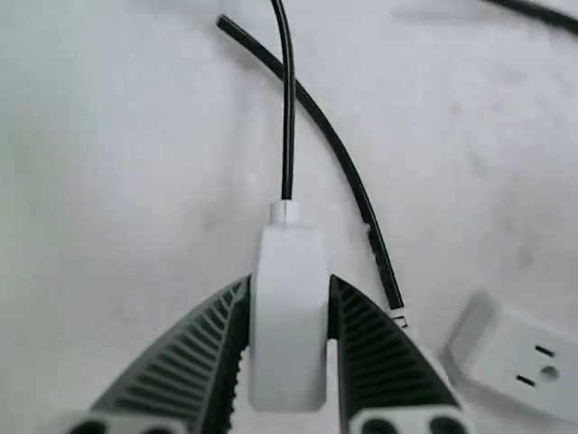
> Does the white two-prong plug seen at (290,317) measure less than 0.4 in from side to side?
nope
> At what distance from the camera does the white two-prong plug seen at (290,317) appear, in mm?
The z-distance from the camera to the white two-prong plug seen at (290,317) is 110 mm.
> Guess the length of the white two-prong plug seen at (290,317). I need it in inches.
From one end to the other, the white two-prong plug seen at (290,317) is roughly 2.2 in.
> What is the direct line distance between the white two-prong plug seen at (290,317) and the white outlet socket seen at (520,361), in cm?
A straight line from the white two-prong plug seen at (290,317) to the white outlet socket seen at (520,361) would be 8.3 cm long.
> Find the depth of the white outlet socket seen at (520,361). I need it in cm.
Relative to the camera, the white outlet socket seen at (520,361) sits at a depth of 13.5 cm.
